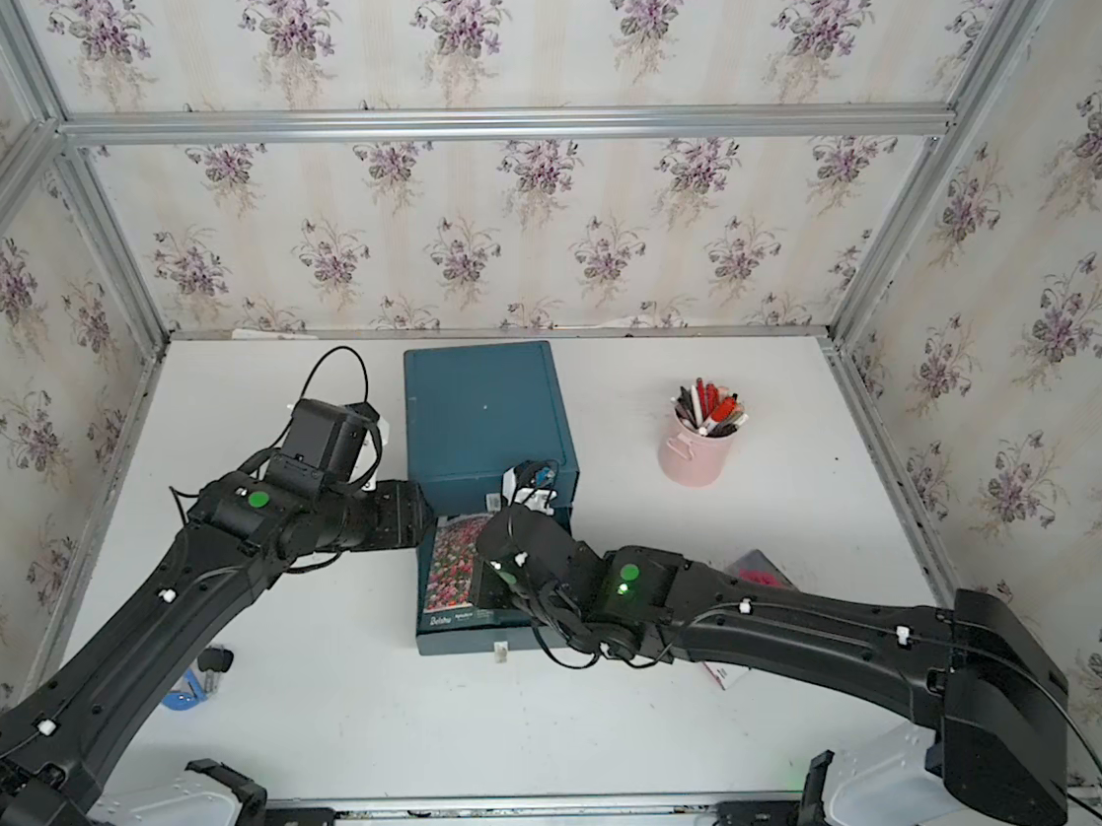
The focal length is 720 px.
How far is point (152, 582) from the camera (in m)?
0.484
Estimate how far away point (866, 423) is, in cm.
114.5
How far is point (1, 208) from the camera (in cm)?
81.2
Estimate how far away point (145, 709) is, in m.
0.455
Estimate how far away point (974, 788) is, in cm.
45.0
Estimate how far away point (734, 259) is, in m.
1.182
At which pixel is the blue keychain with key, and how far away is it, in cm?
(213, 662), 84.3 cm
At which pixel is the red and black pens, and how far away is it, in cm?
(699, 406), 100.1 cm
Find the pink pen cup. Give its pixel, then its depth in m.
(692, 458), 0.973 m
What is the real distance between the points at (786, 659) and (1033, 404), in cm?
63.2
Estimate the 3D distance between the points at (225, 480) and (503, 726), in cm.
47.5
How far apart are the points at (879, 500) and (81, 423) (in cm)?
116.1
